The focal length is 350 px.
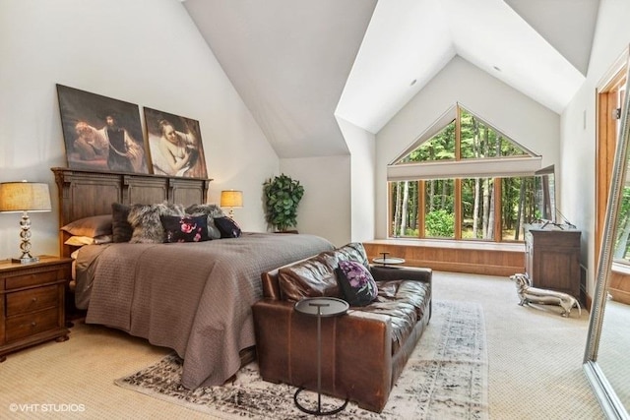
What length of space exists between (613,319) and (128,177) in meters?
4.56

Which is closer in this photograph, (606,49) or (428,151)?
(606,49)

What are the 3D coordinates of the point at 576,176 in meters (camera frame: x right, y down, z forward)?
(3.29, -0.42, 4.41)

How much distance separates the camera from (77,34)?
3641 millimetres

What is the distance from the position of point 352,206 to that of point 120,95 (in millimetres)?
3845

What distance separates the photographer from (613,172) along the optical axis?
238cm

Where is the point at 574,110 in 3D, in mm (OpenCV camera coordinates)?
(3343, -1281, 4520)

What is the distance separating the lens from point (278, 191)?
20.7 ft

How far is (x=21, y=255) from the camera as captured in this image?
10.3 ft

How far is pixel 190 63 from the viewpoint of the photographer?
497 cm

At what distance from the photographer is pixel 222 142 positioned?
554cm

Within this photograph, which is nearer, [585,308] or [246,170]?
[585,308]

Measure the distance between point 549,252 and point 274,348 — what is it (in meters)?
3.54

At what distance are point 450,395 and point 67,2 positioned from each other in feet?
15.9

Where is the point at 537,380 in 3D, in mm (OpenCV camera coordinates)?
(1464, 1118, 2303)

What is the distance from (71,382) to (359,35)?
439 centimetres

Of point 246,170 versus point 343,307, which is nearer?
point 343,307

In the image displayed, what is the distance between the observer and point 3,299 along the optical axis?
2588 mm

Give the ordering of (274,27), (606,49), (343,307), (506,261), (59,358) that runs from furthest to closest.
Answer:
(506,261), (274,27), (606,49), (59,358), (343,307)

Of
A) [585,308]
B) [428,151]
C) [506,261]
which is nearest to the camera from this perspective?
[585,308]

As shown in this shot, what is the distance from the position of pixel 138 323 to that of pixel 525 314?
3.69 metres

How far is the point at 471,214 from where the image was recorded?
653 cm

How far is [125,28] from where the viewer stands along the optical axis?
13.5 ft
